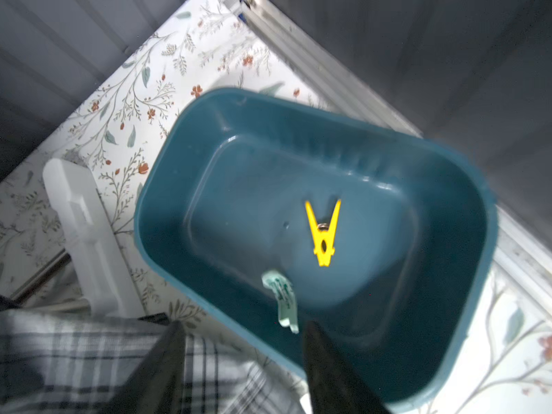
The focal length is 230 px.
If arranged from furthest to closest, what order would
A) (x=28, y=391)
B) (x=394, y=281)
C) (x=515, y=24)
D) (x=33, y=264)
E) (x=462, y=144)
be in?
1. (x=33, y=264)
2. (x=462, y=144)
3. (x=394, y=281)
4. (x=515, y=24)
5. (x=28, y=391)

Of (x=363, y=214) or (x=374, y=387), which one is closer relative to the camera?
(x=374, y=387)

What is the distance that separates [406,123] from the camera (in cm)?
26.8

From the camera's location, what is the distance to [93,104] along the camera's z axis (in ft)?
1.03

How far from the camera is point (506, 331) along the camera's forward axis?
0.19 meters

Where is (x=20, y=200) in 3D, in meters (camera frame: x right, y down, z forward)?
(-0.385, -0.009, 0.303)

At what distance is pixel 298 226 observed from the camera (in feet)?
0.75

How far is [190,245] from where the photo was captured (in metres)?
0.24

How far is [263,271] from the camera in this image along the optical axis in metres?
0.23

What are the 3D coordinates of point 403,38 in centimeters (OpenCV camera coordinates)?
(10.5, -13.2, 20.8)

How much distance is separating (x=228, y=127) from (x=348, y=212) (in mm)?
146

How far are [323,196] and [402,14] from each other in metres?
0.15

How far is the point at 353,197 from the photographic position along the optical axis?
0.737 ft

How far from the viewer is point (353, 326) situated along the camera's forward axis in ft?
0.67

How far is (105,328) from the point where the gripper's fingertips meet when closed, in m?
0.12

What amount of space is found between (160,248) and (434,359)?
0.691 feet

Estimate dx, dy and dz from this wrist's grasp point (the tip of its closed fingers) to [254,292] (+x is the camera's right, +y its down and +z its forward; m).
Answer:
(-0.010, 0.026, 0.123)

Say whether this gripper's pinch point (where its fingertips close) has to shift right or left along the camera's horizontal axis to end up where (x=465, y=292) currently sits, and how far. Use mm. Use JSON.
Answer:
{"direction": "right", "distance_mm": 117}

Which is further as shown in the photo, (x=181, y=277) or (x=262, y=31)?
(x=262, y=31)

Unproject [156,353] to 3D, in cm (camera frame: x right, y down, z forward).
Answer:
(-3.4, 3.8, 6.2)

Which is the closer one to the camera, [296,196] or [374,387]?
[374,387]

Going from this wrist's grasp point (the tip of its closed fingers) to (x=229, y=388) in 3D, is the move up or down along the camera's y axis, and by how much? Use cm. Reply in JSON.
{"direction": "down", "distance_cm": 7.4}

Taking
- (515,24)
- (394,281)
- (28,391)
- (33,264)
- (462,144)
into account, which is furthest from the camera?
(33,264)

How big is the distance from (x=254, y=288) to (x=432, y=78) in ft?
0.76

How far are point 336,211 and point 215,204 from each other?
0.406ft

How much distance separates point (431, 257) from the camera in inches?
7.64

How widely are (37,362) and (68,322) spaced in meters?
0.02
